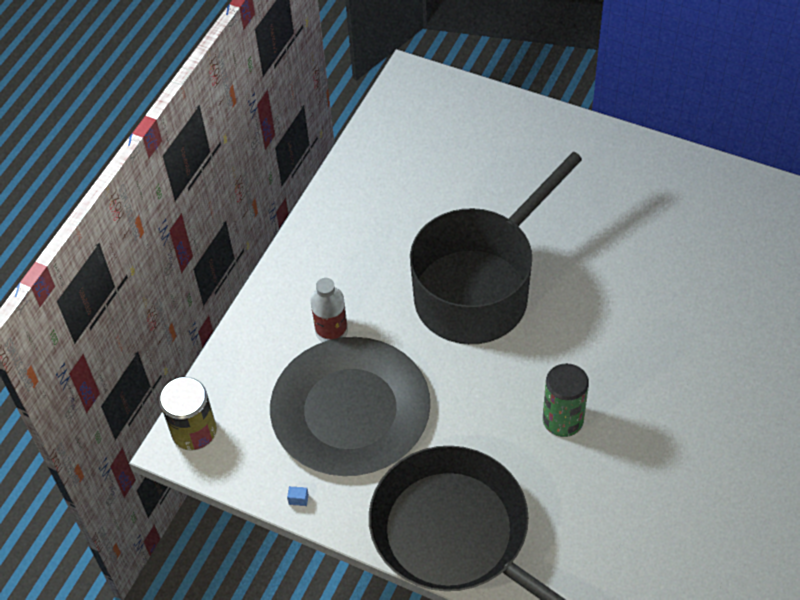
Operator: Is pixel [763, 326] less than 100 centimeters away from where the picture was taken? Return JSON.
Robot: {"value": false}
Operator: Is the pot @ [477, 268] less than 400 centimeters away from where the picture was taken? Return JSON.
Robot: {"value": true}
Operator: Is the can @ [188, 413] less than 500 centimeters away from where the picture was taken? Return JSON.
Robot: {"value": true}
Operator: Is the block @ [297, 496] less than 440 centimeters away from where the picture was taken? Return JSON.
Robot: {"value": true}
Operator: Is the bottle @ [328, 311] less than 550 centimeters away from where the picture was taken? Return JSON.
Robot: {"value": true}
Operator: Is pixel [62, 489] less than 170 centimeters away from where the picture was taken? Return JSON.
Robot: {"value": false}
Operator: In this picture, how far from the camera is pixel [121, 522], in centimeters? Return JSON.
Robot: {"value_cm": 271}
